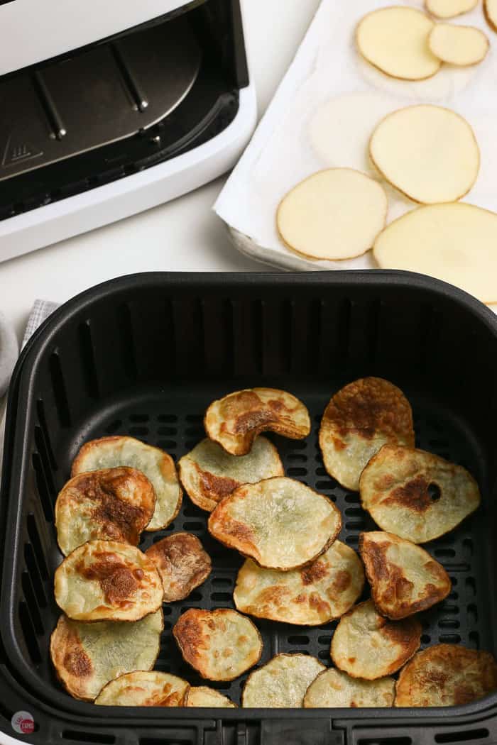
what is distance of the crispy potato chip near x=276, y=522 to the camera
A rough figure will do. The distance from the camera to the crispy potato chip near x=276, y=522 comes out to 0.75 m.
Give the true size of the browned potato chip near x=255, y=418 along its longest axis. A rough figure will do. At full length, the browned potato chip near x=255, y=418 measures close to 0.05 m.
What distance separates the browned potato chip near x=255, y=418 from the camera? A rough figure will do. In camera coordinates, the browned potato chip near x=255, y=418 has a depth of 0.77 m.
